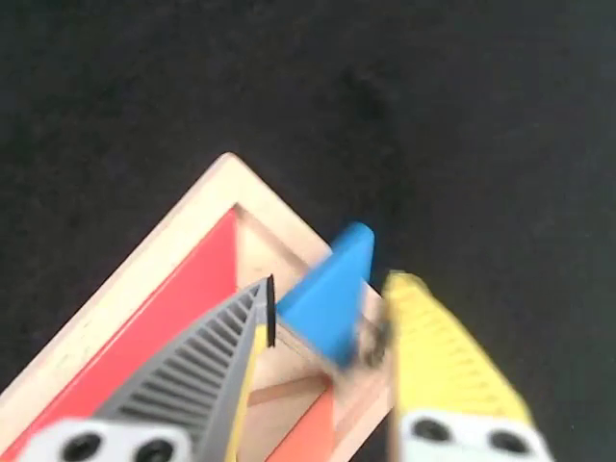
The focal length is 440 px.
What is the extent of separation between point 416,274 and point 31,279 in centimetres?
13.4

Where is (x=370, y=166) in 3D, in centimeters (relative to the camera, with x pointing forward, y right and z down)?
(16.1, 2.7, -2.1)

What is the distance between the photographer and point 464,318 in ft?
0.635

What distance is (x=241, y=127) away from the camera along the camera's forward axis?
0.139 meters

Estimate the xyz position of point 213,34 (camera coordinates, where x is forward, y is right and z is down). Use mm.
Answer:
(131, -25, -57)

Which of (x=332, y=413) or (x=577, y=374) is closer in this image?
(x=332, y=413)

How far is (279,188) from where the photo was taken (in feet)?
0.486

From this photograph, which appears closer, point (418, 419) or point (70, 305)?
point (418, 419)

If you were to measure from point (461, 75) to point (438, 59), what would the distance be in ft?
0.041

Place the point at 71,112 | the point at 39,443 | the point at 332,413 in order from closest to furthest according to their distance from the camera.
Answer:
1. the point at 39,443
2. the point at 71,112
3. the point at 332,413

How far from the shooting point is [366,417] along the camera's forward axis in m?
0.179

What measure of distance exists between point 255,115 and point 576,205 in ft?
0.534

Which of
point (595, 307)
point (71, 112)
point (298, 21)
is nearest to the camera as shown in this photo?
point (71, 112)

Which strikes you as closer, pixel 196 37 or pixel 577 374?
pixel 196 37

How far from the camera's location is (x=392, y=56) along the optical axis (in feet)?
0.516

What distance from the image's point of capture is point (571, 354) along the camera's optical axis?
23.1 centimetres

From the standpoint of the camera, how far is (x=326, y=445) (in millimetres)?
170

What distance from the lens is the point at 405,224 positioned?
171 millimetres

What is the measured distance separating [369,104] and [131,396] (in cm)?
12.0

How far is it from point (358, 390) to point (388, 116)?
0.108 m

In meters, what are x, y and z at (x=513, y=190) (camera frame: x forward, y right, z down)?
(0.190, 0.093, -0.015)

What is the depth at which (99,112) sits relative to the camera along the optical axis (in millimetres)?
121

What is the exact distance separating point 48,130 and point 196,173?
0.041 metres
